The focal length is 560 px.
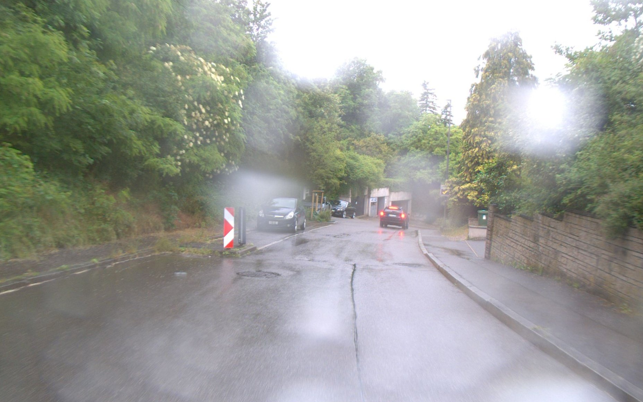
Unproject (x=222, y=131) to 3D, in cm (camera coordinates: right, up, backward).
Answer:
(-345, 229, -1951)

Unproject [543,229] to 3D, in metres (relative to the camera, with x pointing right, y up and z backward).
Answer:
(4.64, -0.56, -11.70)

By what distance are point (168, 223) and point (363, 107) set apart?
60.3 metres

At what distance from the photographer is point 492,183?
15.1m

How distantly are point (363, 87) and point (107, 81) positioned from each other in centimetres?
6201

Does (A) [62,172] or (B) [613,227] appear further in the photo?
(A) [62,172]

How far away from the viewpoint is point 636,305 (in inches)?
308

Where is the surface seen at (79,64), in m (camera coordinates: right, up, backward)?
(-5.68, 3.05, -13.24)

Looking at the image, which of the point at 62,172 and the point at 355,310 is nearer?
the point at 355,310

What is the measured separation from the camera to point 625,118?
9652mm

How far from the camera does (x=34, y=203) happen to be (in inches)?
447

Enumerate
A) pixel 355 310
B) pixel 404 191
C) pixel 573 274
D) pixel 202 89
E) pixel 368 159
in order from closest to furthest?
pixel 355 310 → pixel 573 274 → pixel 202 89 → pixel 368 159 → pixel 404 191

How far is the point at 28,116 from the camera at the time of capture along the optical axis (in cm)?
1165

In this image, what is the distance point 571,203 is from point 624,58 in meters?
3.33

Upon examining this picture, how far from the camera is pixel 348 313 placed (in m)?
7.66

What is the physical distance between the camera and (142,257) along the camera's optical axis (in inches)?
513

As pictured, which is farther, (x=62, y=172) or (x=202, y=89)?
(x=202, y=89)

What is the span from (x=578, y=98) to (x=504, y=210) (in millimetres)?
4836

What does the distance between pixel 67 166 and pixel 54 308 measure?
378 centimetres

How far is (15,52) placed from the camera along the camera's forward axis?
11607 millimetres

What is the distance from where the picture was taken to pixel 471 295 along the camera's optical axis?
9.64 m

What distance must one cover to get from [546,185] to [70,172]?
1110 cm

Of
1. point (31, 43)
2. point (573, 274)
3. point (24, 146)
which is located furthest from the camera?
point (24, 146)
